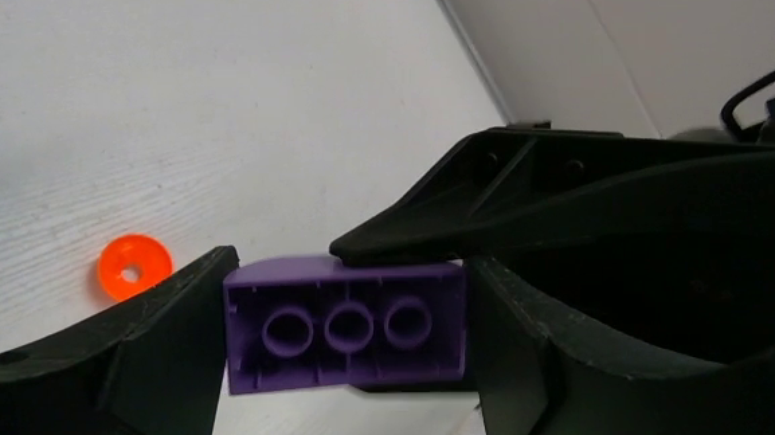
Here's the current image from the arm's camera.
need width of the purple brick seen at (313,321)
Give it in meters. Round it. I'd estimate 0.03 meters.
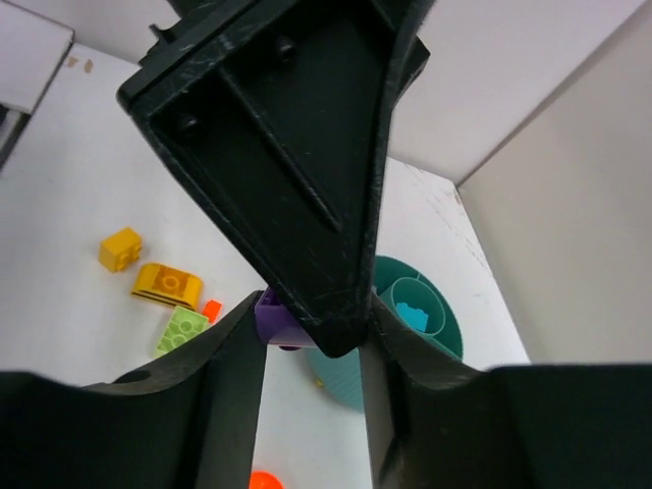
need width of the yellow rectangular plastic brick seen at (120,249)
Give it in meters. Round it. I'd estimate 0.04 meters.
